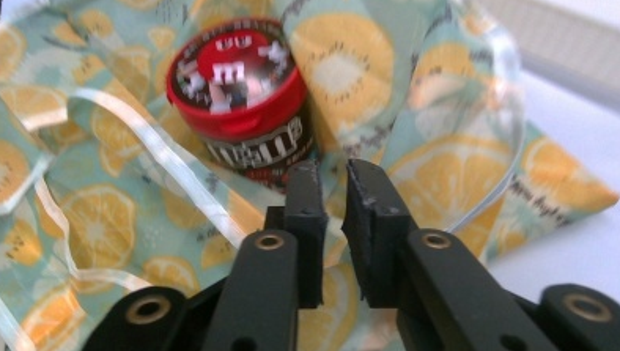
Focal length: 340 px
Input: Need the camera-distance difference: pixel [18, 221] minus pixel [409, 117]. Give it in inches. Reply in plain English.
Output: Depth difference is 1.8 inches.
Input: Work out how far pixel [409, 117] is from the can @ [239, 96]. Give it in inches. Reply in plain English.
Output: roughly 2.7 inches
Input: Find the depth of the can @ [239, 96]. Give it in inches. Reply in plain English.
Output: Somewhere near 5.5 inches.
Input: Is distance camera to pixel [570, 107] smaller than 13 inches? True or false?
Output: True
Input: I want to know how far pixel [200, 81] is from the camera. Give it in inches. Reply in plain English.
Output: Somewhere near 5.8 inches.
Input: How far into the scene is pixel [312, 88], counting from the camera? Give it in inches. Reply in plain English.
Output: I'd estimate 5.9 inches.
